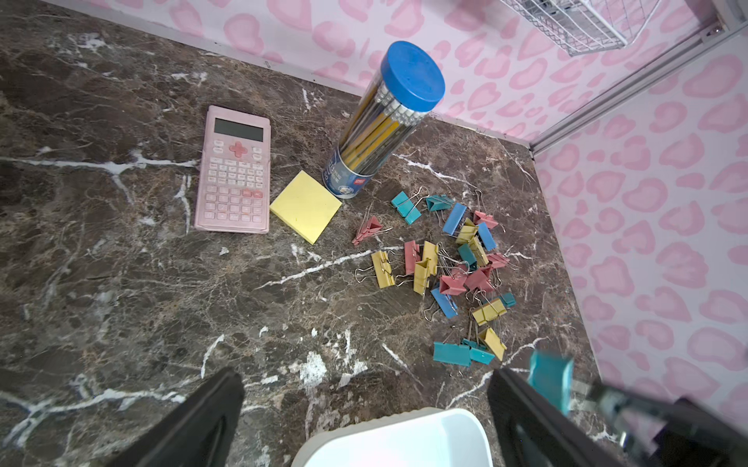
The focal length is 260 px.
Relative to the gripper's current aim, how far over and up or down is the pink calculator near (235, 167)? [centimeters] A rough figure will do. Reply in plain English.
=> To face the pink calculator near (235, 167) head-on, the hand should translate 17 centimetres left and 1 centimetre up.
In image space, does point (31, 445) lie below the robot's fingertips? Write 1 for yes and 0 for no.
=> 1.
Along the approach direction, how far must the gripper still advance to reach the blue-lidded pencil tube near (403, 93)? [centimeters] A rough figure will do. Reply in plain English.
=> The remaining forward travel before the fingers are even with the blue-lidded pencil tube near (403, 93) is 21 centimetres.
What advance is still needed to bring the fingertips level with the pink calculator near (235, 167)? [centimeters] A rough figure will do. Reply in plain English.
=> The forward offset of the pink calculator near (235, 167) from the gripper's fingertips along the gripper's pointing direction is 27 centimetres.
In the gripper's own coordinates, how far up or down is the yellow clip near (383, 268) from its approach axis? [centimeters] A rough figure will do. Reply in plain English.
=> The TCP, moving up or down in the gripper frame to center on the yellow clip near (383, 268), needs to go 12 centimetres down.
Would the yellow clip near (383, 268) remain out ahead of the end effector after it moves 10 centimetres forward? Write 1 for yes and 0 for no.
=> 1
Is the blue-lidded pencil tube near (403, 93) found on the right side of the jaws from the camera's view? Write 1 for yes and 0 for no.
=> 1
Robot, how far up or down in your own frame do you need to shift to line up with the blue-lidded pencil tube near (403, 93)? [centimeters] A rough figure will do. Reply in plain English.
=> In the tool frame, the up-or-down offset from the tool line to the blue-lidded pencil tube near (403, 93) is 9 centimetres up.
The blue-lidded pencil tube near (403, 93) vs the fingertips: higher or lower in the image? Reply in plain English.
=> The blue-lidded pencil tube near (403, 93) is higher in the image.
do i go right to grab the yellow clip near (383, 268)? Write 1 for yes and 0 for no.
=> 1
